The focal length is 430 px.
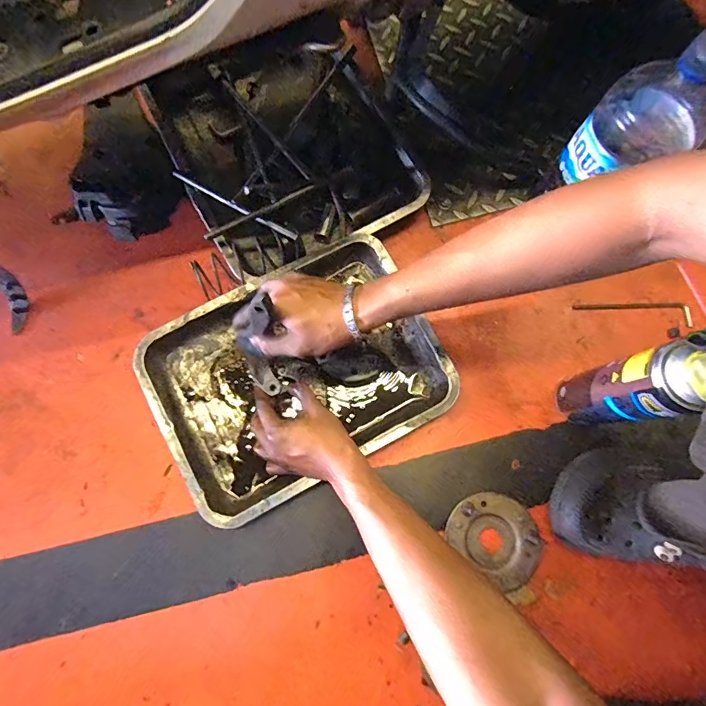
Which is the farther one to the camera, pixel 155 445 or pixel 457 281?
pixel 155 445

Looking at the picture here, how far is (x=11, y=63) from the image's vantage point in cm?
33.8

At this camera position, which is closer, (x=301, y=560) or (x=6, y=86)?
(x=6, y=86)

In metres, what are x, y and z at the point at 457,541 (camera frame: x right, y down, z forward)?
(0.121, 0.221, 0.519)

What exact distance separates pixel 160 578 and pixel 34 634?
6.73 inches

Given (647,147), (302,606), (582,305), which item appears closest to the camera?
(647,147)

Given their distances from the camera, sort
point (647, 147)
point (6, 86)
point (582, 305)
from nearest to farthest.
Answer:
point (6, 86) < point (647, 147) < point (582, 305)

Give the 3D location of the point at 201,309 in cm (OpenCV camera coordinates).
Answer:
(-19.1, -5.5, 53.7)

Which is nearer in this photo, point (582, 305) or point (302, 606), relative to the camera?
point (302, 606)

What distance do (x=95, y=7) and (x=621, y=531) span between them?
0.71 meters

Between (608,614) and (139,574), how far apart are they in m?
0.56

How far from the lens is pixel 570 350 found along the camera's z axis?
0.59 metres

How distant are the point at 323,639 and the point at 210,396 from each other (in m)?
0.32

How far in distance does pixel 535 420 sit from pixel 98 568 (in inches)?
22.73

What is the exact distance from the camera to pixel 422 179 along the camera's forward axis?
1.931ft

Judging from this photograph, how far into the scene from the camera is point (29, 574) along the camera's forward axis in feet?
1.75

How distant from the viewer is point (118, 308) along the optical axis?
0.60 metres

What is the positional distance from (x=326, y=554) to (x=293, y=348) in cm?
27.0

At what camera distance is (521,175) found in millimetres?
614

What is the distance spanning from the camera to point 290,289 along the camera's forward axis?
425 millimetres

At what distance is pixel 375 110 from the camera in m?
0.63

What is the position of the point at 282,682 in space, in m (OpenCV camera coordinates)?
(-0.083, 0.384, 0.511)

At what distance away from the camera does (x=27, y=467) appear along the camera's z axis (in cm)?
55.6
